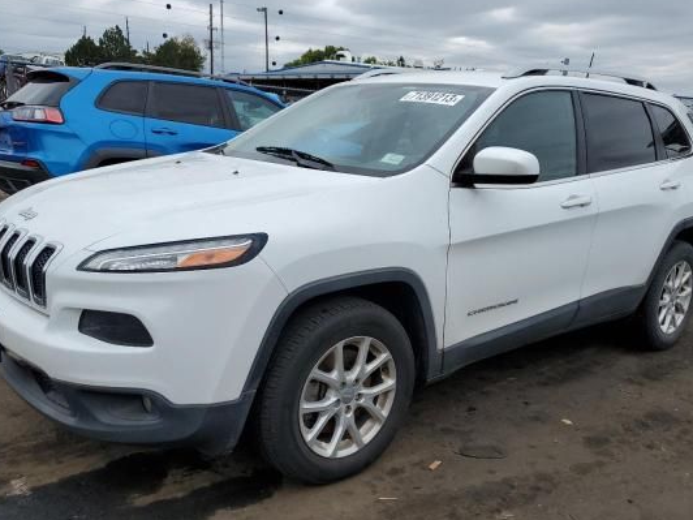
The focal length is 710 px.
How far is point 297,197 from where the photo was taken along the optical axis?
2821 mm

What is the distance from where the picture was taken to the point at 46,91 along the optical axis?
6.78m

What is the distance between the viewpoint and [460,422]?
12.1ft

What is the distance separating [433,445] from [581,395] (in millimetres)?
1186

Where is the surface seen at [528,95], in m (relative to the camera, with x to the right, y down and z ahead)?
(0.94, -0.85, 3.70)

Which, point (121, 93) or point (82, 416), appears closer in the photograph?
point (82, 416)

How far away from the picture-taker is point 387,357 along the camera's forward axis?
9.95ft

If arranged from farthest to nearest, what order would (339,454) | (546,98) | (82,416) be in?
(546,98), (339,454), (82,416)

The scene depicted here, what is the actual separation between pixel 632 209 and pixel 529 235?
1.06m

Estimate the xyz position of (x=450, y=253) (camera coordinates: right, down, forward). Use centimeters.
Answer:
(46, -3, 316)

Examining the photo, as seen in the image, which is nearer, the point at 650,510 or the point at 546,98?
the point at 650,510

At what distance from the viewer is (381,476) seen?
3105mm

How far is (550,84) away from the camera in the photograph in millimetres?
3854

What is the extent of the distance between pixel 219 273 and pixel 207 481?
3.56 feet

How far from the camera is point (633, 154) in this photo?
4.38 metres

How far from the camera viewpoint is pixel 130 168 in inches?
146

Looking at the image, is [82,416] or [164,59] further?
[164,59]

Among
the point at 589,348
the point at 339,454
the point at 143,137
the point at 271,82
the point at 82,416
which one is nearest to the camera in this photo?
the point at 82,416

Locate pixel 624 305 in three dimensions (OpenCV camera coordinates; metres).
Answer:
(1.72, 0.28, 4.39)

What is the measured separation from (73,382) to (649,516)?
233 centimetres

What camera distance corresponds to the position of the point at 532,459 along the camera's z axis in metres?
3.33

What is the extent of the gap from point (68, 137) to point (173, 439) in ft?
15.8

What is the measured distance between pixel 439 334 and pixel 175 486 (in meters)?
1.33
